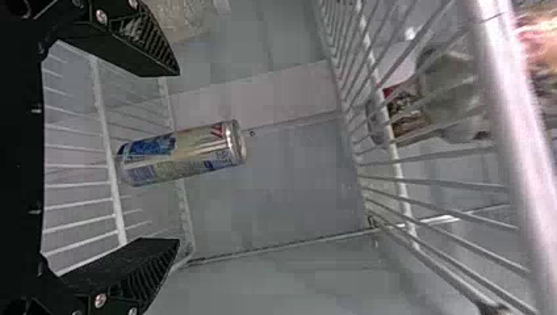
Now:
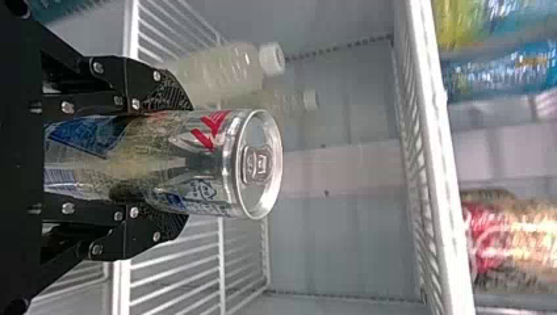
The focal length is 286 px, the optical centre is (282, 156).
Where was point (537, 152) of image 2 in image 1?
hidden
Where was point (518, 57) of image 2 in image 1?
out of view
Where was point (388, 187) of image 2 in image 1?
[320, 113]
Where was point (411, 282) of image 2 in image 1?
[356, 212]
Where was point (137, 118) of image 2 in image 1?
moved
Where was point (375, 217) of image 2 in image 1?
[310, 150]
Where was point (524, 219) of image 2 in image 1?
[551, 17]
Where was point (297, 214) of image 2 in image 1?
hidden
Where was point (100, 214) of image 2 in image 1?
on the gripper
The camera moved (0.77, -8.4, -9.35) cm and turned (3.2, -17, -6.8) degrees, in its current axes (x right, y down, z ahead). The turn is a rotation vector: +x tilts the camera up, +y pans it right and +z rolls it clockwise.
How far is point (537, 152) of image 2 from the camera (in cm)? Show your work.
Match in image 1: hidden, so can't triangulate
Depth by eye ≈ 43.6 cm
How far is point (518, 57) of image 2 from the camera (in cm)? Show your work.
Match in image 1: out of view, so can't triangulate
Depth by eye ≈ 33.1 cm
